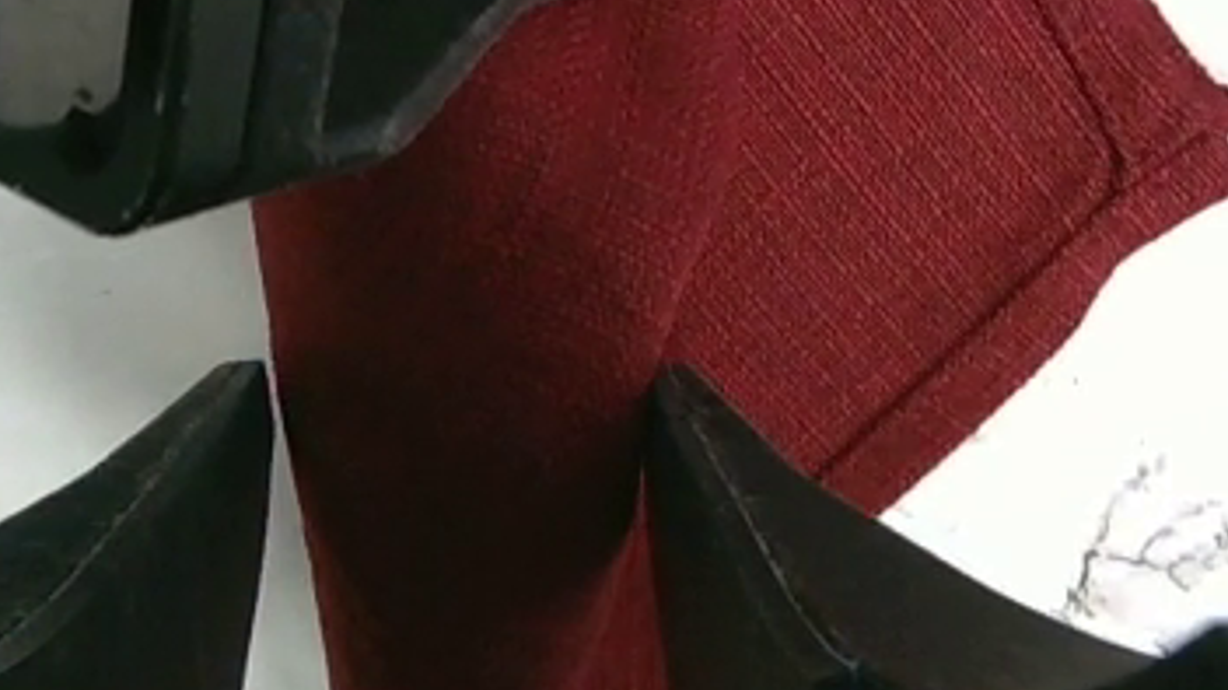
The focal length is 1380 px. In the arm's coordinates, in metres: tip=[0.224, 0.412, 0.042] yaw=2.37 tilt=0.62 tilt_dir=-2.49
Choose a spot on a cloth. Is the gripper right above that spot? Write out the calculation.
Cloth: at (830, 159)
Where the gripper would land: (453, 399)
Gap right in the picture ≈ 0.049 m
Gap up in the picture ≈ 0.020 m
Picture right, in the arm's axes = (cos(yaw), sin(yaw)) = (cos(2.37), sin(2.37)) = (-0.717, 0.697)
Picture up, in the arm's axes = (-sin(yaw), cos(yaw)) = (-0.697, -0.717)
Move = gap right × picture right + gap up × picture up = 0.049 × (-0.717, 0.697) + 0.020 × (-0.697, -0.717) = (-0.049, 0.020) m
New position = tip + move = (0.224, 0.412) + (-0.049, 0.020) = (0.175, 0.432) m
Distance to move = √((-0.049)² + 0.020²) = 0.053 m
Lined up (within 0.02 m)? 0.053 ≥ 0.02, so no
